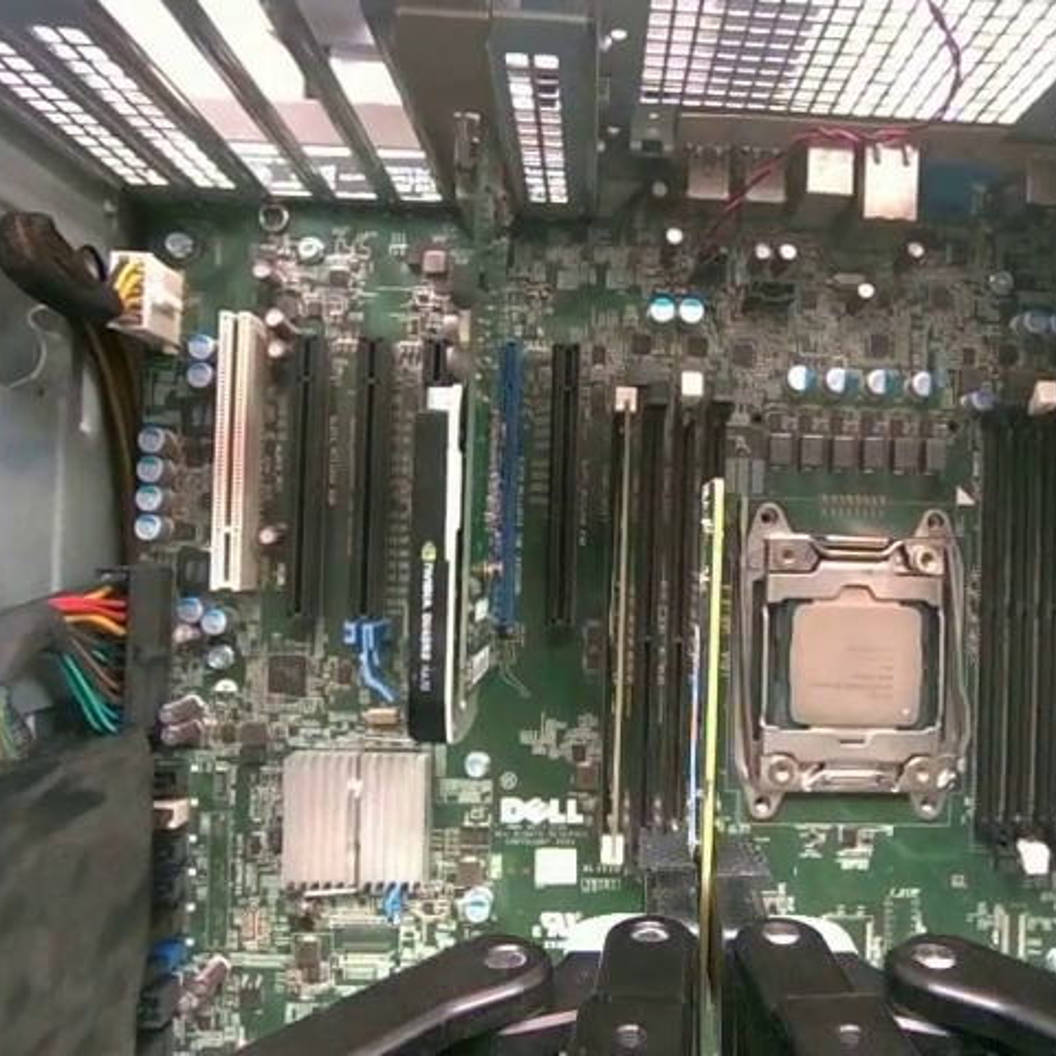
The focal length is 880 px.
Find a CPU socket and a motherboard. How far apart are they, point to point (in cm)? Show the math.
CPU socket: pixel (850, 705), depth ≈ 28.2 cm
Motherboard: pixel (606, 540), depth ≈ 28.4 cm
Offset across the image ≈ 9.5 cm
Depth offset = 28.4 − 28.2 = 0.2 cm
Straight-line distance = √(offset across the image² + depth offset²) = √(9.5² + 0.2²) = 9.5 cm
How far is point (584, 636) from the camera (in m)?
0.28
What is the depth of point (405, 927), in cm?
28.0
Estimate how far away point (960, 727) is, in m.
0.29
